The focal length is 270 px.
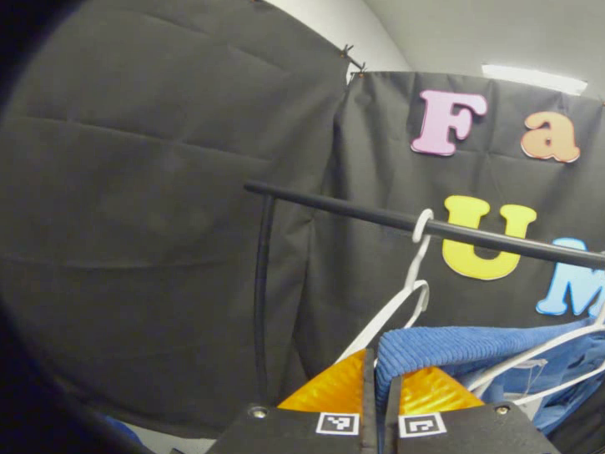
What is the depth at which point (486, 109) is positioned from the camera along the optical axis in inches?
30.05

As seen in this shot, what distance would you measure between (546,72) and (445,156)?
8.298 feet

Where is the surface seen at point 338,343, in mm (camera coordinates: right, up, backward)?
(109, -505, -925)

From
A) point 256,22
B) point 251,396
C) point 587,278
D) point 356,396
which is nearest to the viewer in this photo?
point 356,396

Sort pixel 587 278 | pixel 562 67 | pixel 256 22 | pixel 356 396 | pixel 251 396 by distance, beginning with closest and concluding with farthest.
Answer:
pixel 356 396 < pixel 587 278 < pixel 256 22 < pixel 251 396 < pixel 562 67

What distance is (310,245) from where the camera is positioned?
1047mm

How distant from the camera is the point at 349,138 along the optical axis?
1.043m

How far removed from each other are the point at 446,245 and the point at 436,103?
67.4cm

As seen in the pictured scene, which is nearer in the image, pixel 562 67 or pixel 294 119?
pixel 294 119

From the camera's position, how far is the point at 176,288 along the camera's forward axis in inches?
29.15

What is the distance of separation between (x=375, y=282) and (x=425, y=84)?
0.980m

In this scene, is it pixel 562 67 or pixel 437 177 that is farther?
pixel 562 67

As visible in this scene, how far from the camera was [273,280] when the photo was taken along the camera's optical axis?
0.956 metres

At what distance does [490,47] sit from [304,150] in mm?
2475

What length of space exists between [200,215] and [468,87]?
3.840ft

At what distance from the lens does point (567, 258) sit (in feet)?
0.532

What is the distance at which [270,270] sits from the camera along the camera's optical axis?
950mm

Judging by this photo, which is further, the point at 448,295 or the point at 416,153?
the point at 416,153

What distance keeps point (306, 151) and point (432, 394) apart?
3.409 feet

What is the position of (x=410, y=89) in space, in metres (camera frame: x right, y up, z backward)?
(0.442, 0.698, -0.966)

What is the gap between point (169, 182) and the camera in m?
0.708

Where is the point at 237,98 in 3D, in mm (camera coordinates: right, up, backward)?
(-254, 486, -806)

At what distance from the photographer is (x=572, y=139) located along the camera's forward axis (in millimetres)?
534
